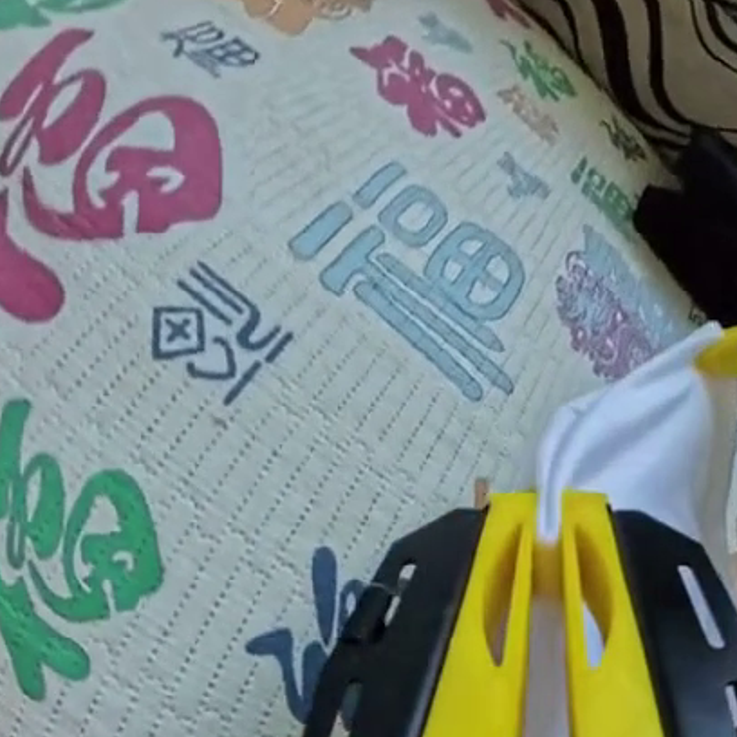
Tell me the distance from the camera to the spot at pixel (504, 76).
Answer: Around 56.6cm.
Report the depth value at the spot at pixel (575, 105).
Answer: Maybe 62.7cm.
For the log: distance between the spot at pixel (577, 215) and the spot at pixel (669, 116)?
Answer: roughly 37.3cm
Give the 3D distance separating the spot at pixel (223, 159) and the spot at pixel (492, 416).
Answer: Around 25.7cm, point to point.
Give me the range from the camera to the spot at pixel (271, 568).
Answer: It's roughly 24.4cm from the lens.
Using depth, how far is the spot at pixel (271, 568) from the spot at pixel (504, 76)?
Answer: Best guess: 59.0cm.
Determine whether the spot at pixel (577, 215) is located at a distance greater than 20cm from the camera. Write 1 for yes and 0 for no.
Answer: 1
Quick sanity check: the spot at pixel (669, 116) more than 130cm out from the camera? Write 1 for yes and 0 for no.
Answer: 0
